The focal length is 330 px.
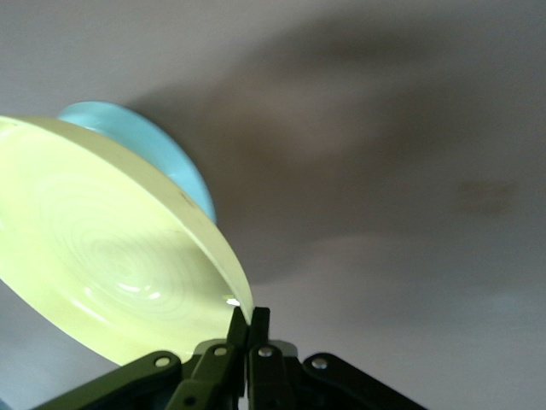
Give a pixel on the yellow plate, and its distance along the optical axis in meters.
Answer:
(110, 256), 0.182 meters

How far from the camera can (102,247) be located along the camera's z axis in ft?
0.584

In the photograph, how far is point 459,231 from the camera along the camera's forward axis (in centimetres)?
21.8

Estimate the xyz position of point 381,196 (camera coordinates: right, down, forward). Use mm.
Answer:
(73, -7, 225)

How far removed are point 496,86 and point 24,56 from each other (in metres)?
0.348

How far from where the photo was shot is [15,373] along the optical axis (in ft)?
2.340

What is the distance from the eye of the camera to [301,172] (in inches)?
9.38

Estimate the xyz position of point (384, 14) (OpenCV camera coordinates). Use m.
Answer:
(0.057, -0.101, 0.172)

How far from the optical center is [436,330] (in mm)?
269

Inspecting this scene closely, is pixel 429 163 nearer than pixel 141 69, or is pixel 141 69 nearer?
pixel 429 163

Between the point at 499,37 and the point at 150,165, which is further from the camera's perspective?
the point at 499,37

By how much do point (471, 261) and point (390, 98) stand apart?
5.00 inches

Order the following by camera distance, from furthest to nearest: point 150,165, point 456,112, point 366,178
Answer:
1. point 366,178
2. point 456,112
3. point 150,165

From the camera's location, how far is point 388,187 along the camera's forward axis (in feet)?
0.723

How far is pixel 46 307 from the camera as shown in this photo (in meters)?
0.199

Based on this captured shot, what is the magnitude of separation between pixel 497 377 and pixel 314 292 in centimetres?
16.4

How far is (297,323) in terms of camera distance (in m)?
0.327

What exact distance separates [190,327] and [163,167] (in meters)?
0.131
